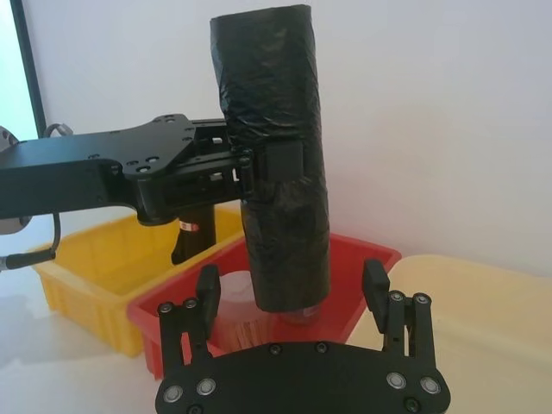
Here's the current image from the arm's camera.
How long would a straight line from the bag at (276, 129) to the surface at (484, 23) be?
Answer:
Approximately 27.6 centimeters
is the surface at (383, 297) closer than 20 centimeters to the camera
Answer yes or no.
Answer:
Yes
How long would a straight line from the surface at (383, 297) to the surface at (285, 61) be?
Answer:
Approximately 11.0 centimeters
